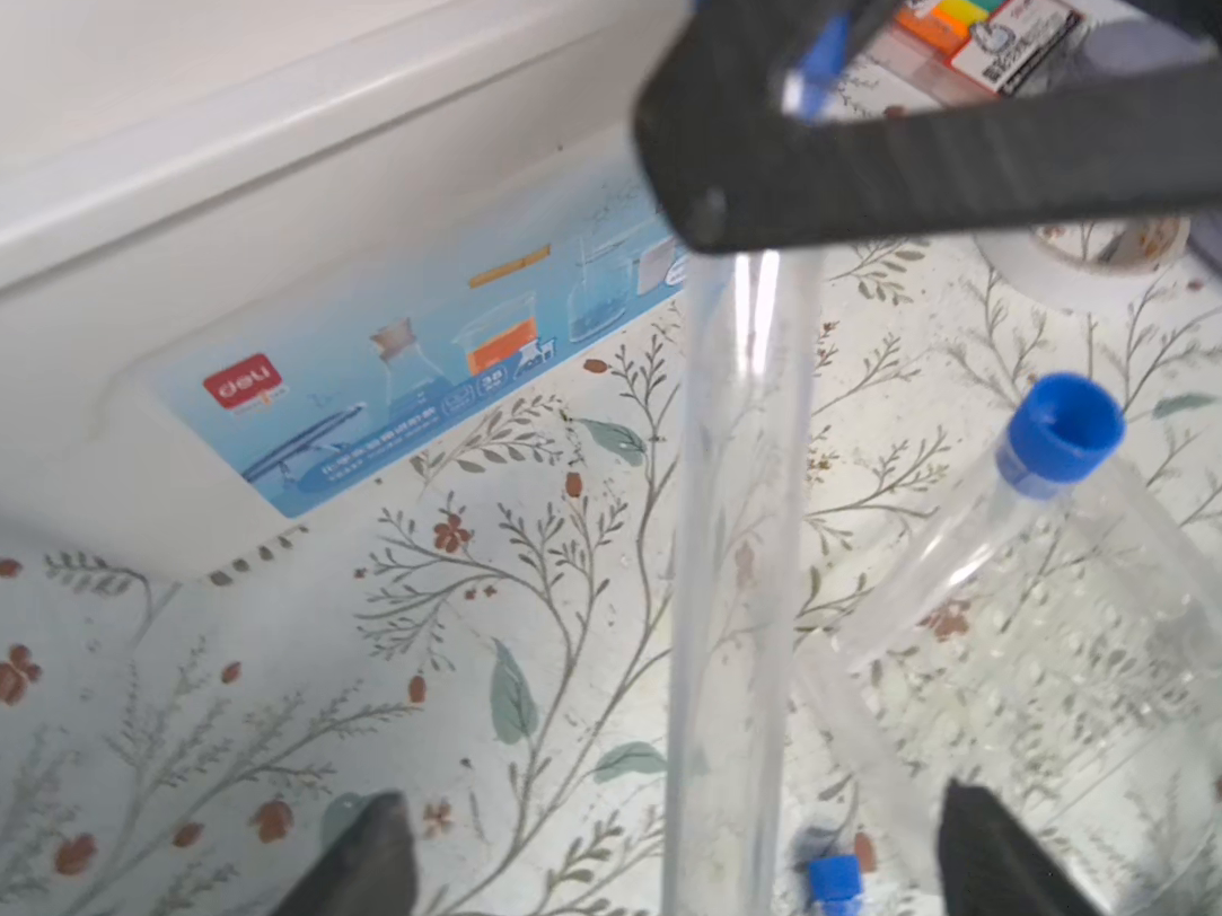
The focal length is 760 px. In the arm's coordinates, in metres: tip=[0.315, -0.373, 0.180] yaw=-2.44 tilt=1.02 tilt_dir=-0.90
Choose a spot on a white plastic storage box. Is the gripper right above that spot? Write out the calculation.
White plastic storage box: pixel (78, 24)
Where the gripper would land: (642, 880)
Gap right in the picture ≈ -0.220 m
Gap up in the picture ≈ 0.260 m
Picture right, in the arm's axes = (cos(yaw), sin(yaw)) = (cos(-2.44), sin(-2.44)) = (-0.764, -0.645)
Picture up, in the arm's axes = (-sin(yaw), cos(yaw)) = (0.645, -0.764)
Move = gap right · picture right + gap up · picture up = -0.220 · (-0.764, -0.645) + 0.260 · (0.645, -0.764) = (0.336, -0.057) m
New position = tip + move = (0.315, -0.373) + (0.336, -0.057) = (0.651, -0.430) m
Length of the move = √(0.336² + (-0.057)²) = 0.341 m
Lined up (within 0.02 m)? 0.341 ≥ 0.02, so no
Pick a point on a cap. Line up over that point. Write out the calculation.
Cap: pixel (1071, 423)
Where the gripper would land: (642, 880)
Gap right in the picture ≈ 0.068 m
Gap up in the picture ≈ 0.058 m
Picture right, in the arm's axes = (cos(yaw), sin(yaw)) = (cos(-2.44), sin(-2.44)) = (-0.764, -0.645)
Picture up, in the arm's axes = (-sin(yaw), cos(yaw)) = (0.645, -0.764)
Move = gap right · picture right + gap up · picture up = 0.068 · (-0.764, -0.645) + 0.058 · (0.645, -0.764) = (-0.015, -0.088) m
New position = tip + move = (0.315, -0.373) + (-0.015, -0.088) = (0.300, -0.461) m
Length of the move = √((-0.015)² + (-0.088)²) = 0.089 m
Lined up already (within 0.02 m)? 0.089 ≥ 0.02, so no
